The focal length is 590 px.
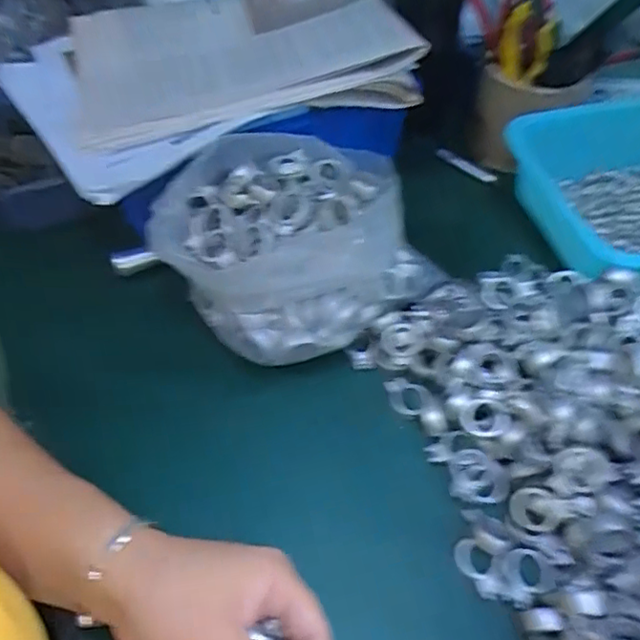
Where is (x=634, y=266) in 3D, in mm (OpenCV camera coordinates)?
(228, -39, 431)

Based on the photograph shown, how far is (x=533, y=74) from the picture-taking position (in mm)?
506

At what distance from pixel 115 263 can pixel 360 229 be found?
0.770 feet

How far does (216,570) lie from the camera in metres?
0.285

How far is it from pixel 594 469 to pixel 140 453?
1.178 ft

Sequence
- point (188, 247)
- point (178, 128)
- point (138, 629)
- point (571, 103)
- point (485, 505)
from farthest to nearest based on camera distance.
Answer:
point (571, 103)
point (178, 128)
point (188, 247)
point (485, 505)
point (138, 629)

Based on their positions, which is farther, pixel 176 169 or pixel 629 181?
pixel 629 181

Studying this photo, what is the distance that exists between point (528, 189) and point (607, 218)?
75 millimetres

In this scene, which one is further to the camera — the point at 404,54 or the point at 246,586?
the point at 404,54

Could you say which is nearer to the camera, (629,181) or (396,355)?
(396,355)

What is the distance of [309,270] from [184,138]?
0.557 feet

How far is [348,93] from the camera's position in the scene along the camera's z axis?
0.508 meters

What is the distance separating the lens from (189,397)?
50.0 cm

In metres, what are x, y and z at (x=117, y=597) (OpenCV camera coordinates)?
(-0.095, 0.130, 0.279)

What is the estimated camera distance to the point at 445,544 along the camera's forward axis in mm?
378

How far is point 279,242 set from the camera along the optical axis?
401 mm

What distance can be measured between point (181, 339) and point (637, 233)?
0.406 m

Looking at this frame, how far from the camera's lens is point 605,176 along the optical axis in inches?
22.09

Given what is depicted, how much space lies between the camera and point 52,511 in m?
0.304

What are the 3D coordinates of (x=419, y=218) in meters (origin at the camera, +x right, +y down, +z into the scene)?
(0.112, -0.114, 0.664)

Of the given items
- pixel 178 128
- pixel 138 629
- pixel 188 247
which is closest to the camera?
pixel 138 629

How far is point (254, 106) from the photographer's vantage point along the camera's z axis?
0.497m

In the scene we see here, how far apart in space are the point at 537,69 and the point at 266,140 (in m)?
0.239
